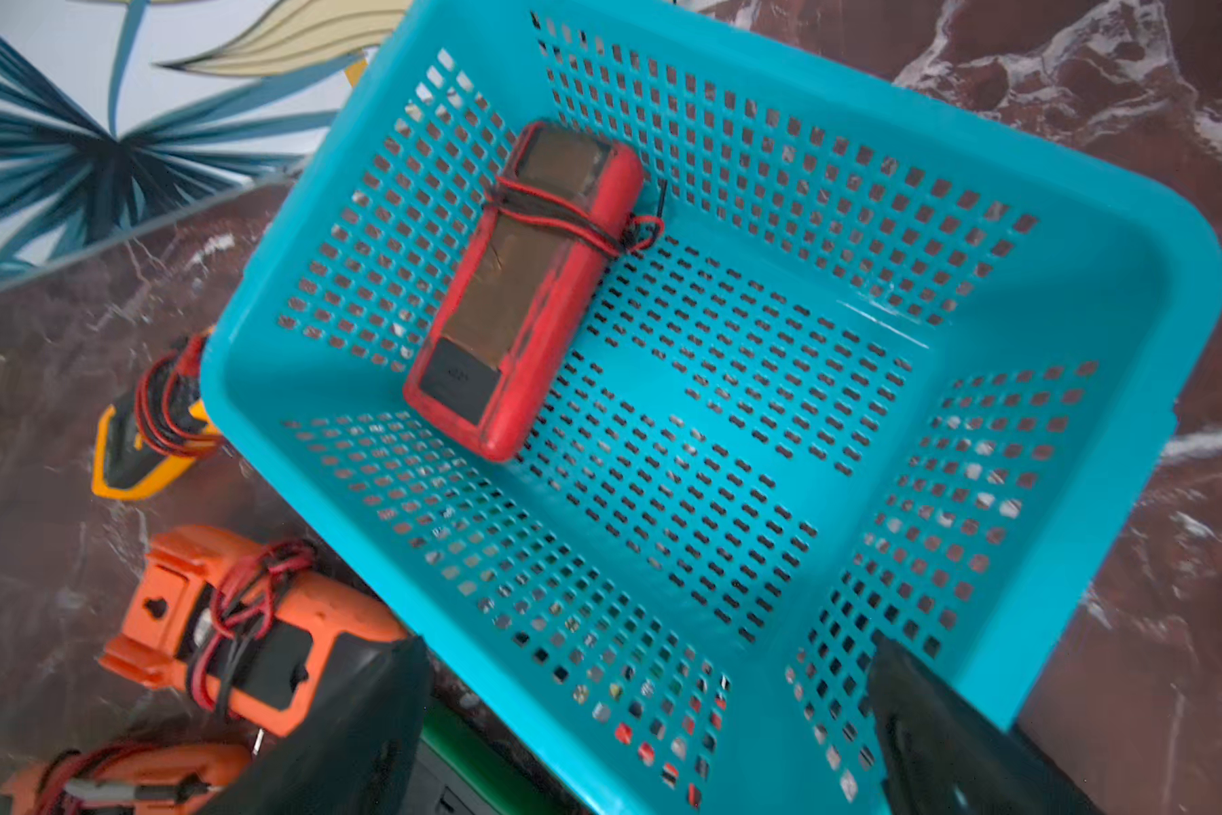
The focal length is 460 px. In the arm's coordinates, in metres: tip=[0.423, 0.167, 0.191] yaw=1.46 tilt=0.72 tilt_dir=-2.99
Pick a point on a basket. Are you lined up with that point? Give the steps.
Basket: at (1128, 232)
Where the gripper would land if it went straight down: (709, 571)
Error right in the picture ≈ 0.149 m
Error up in the picture ≈ 0.114 m
Picture right, in the arm's axes = (cos(yaw), sin(yaw)) = (cos(1.46), sin(1.46)) = (0.111, 0.994)
Picture up, in the arm's axes = (-sin(yaw), cos(yaw)) = (-0.994, 0.111)
Move = error right · picture right + error up · picture up = 0.149 · (0.111, 0.994) + 0.114 · (-0.994, 0.111) = (-0.097, 0.161) m
New position = tip + move = (0.423, 0.167) + (-0.097, 0.161) = (0.326, 0.328) m
Distance to move = √((-0.097)² + 0.161²) = 0.188 m
Lined up (within 0.02 m)? 0.188 ≥ 0.02, so no
